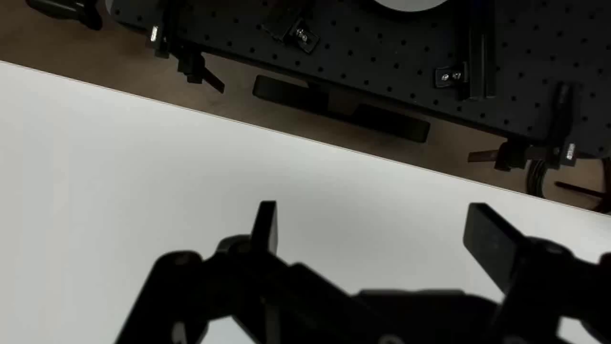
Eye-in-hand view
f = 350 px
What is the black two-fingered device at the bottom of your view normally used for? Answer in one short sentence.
It is used to grasp and hold objects.
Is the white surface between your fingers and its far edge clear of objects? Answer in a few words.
Yes, it is clear.
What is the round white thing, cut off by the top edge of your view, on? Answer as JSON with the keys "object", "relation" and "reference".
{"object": "round white thing", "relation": "on", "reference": "black perforated board"}
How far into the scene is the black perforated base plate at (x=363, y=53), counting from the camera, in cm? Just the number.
47.2
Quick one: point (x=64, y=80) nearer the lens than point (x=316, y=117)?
yes
